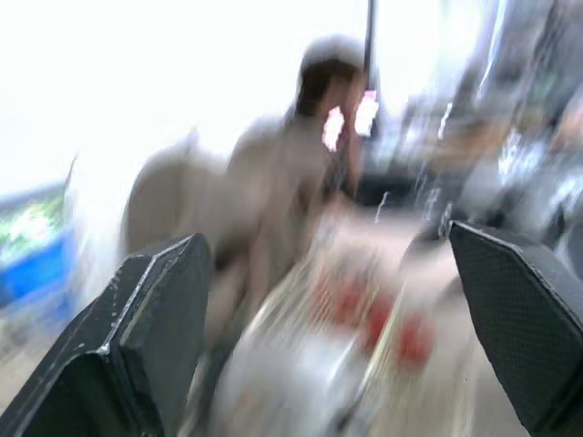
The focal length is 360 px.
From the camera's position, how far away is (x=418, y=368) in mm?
420

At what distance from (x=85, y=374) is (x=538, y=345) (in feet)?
0.249

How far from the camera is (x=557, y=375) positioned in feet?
0.202

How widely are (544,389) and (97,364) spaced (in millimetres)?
75

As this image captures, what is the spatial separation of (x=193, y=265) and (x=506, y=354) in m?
0.070

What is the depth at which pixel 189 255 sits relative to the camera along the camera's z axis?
82mm

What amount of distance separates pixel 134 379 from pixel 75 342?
1.1 cm

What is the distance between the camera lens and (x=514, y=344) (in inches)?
2.84

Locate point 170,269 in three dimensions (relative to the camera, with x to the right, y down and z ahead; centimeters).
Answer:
(-2.4, 0.9, 7.1)

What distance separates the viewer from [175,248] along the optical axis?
7.9cm

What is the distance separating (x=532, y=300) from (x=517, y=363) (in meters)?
0.014

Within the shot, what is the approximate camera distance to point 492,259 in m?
0.078

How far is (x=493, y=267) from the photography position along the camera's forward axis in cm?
7.8

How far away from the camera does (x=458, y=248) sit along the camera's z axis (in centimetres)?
9.5

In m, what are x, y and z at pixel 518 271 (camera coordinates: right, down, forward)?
(0.043, 0.010, 0.069)

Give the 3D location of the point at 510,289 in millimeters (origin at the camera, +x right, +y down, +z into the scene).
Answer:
(43, 14, 72)

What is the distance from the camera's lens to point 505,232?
0.083 m
